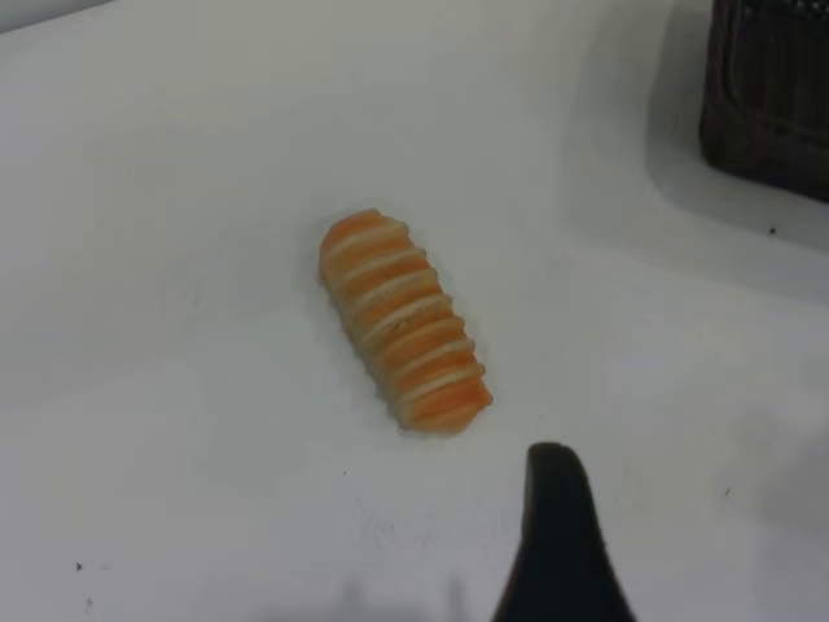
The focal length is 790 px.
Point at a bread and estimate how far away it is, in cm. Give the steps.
Location: (404, 322)
Edges: (345, 217), (460, 430)
Span in the image = sqrt((460 - 345)**2 + (430 - 217)**2) = 242 px
Real span ~ 14.8 cm
Depth = focal length * real span / span in the image = 790 * 14.8 / 242 = 48.3 cm
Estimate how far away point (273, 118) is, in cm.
54.6
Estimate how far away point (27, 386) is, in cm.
47.6
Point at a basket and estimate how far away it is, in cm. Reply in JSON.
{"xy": [771, 97], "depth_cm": 55.2}
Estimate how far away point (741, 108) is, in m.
0.492
